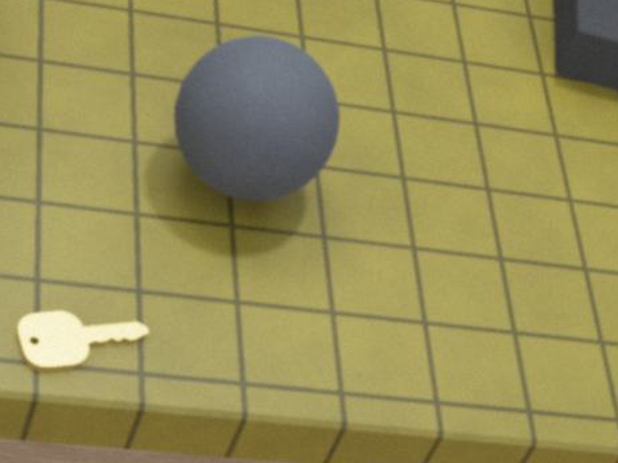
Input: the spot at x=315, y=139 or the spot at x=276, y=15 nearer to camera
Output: the spot at x=315, y=139
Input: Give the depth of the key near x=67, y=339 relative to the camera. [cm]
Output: 71.7 cm
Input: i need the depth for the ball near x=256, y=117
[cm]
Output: 74.3 cm
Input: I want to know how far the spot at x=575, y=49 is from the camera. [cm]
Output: 88.6 cm
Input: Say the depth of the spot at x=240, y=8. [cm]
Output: 86.7 cm
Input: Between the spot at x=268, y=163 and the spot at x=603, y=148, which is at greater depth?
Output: the spot at x=603, y=148
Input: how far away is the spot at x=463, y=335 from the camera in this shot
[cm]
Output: 77.8 cm
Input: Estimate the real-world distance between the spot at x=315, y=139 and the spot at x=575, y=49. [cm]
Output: 18.5 cm
